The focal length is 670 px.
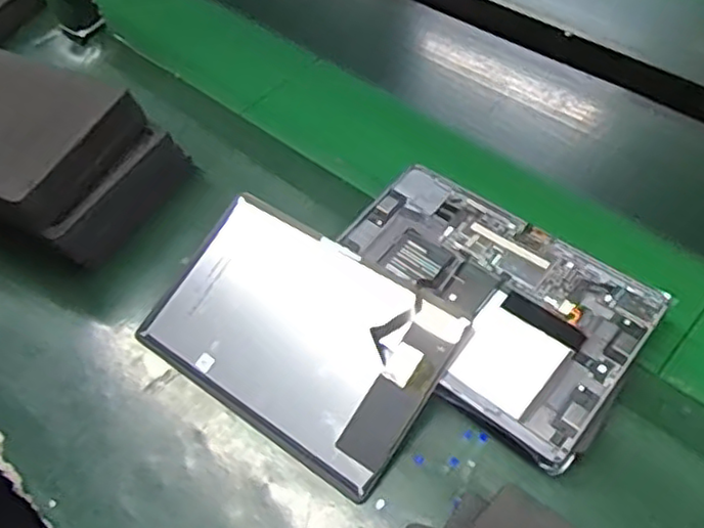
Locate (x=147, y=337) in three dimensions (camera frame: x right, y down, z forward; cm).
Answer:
(-18.0, 6.5, 59.1)

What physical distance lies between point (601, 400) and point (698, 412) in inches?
3.23

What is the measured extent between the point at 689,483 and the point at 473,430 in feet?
0.503

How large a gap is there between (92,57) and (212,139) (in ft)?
0.637

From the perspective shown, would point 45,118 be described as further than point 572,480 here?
Yes

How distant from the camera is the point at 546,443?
474 millimetres

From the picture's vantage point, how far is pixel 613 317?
20.59 inches

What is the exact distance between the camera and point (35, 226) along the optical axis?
1.931 ft

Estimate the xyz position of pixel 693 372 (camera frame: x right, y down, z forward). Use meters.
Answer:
(0.268, 0.085, 0.524)

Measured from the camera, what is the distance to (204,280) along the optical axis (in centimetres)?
59.7

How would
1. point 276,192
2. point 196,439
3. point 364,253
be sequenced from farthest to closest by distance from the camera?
point 276,192
point 364,253
point 196,439

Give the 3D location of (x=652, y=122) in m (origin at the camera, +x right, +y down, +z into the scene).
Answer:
(0.313, -0.148, 0.697)

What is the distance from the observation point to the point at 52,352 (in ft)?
1.976

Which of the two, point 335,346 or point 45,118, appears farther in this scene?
point 45,118

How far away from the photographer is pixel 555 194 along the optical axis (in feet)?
2.170

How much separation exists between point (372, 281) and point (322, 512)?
0.601ft

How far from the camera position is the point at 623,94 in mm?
718

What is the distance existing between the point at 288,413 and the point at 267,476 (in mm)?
49

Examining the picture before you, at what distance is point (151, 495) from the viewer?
515 millimetres

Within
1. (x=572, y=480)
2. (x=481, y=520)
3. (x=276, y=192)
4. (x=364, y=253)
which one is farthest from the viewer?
(x=276, y=192)

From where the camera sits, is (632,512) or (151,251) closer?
(632,512)

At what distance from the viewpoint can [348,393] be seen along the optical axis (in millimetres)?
519

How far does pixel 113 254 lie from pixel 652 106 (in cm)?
57.2
